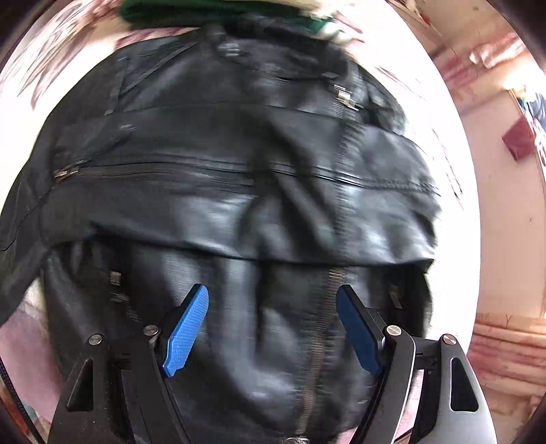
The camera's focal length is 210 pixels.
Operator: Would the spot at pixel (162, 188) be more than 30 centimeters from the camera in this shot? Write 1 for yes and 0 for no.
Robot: 0
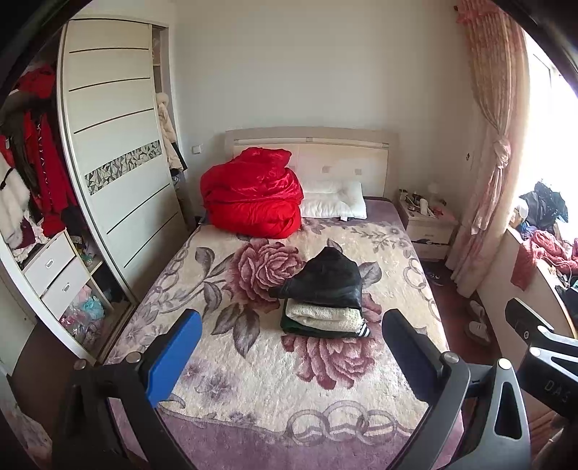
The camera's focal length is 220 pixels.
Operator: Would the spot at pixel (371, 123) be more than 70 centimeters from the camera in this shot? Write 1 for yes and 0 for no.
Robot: 1
